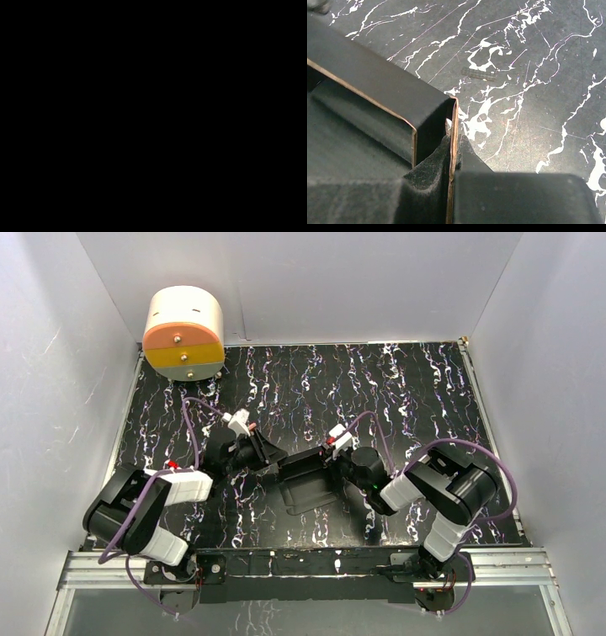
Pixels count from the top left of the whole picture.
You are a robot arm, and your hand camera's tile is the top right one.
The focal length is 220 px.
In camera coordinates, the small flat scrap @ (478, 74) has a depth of 20 cm.
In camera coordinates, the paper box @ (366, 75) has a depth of 10 cm.
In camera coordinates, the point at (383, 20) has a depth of 22 cm.
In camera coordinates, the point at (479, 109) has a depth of 18 cm.
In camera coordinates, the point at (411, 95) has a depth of 10 cm.
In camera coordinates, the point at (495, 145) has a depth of 17 cm.
